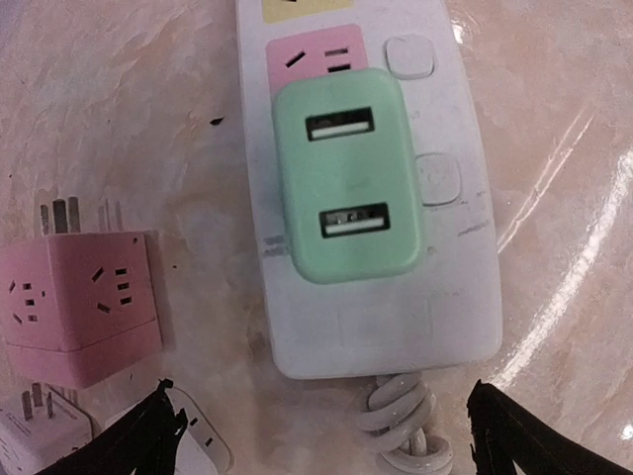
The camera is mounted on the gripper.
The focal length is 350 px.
The pink adapter at pixel (80, 321) from the green USB adapter at pixel (352, 202), distance? Answer in mm. No need to be exact.
110
Hey, how wide's the green USB adapter at pixel (352, 202)? Answer in mm. No need to be exact.
24
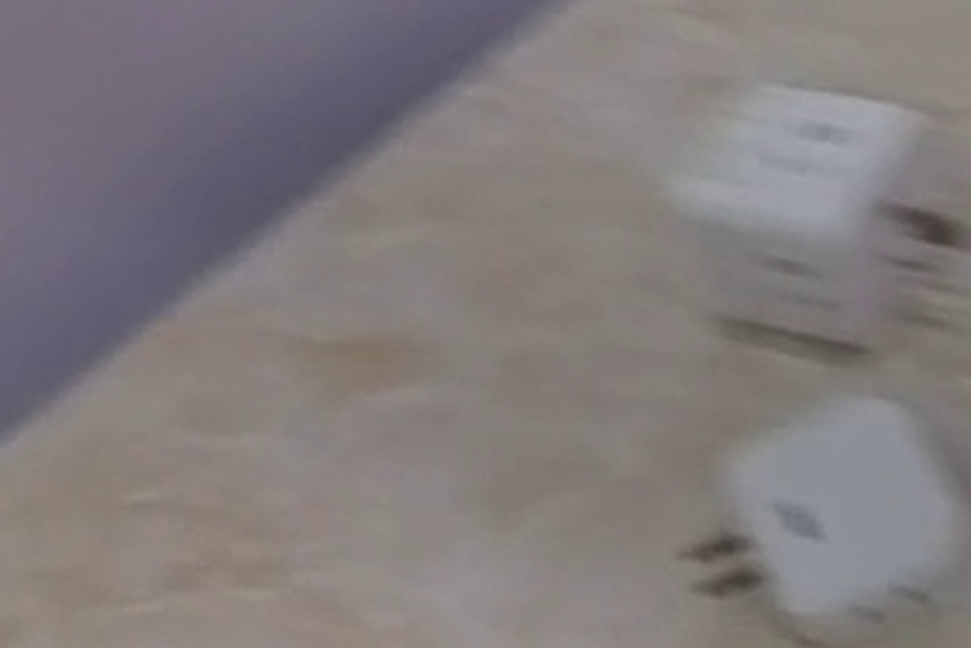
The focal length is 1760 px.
The white cube adaptor at pixel (821, 194) from the white plug at pixel (852, 532), distance? Answer in mm. No need to be exact.
99
Hey, how wide's the white plug at pixel (852, 532)? Answer in mm. No need to be exact.
76
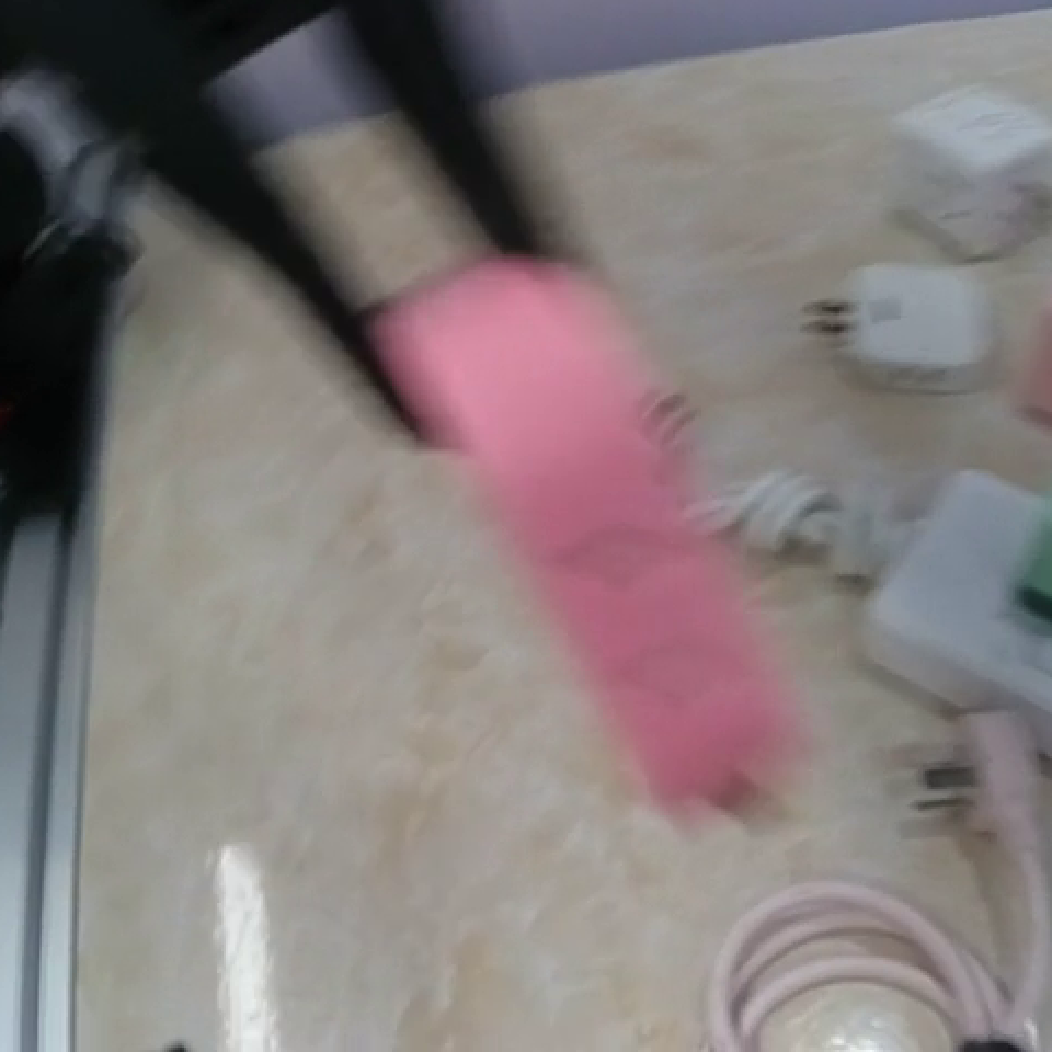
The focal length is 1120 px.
Hey, how wide's the plug at pixel (910, 327)? Answer in mm. No need to be exact.
79
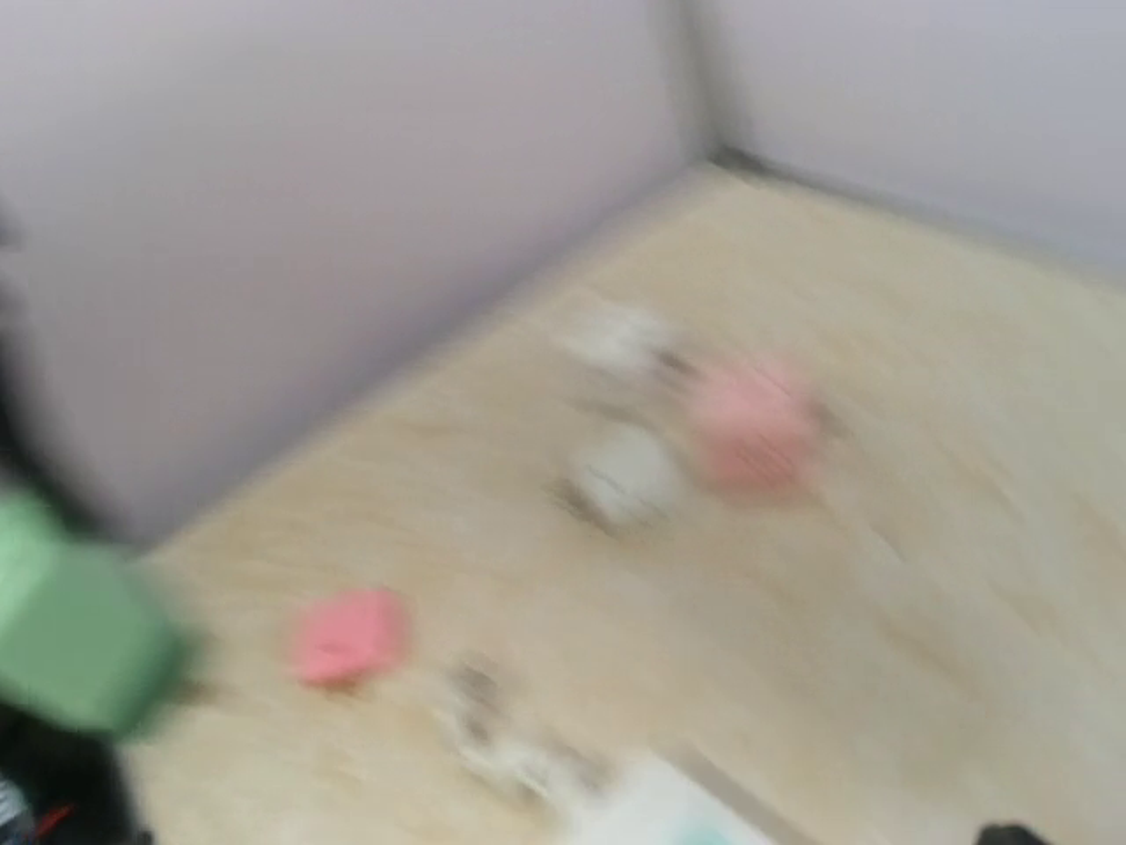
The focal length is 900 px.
Hey, how wide's the pink plug at pixel (354, 634)? Answer in mm. No need to be exact.
70
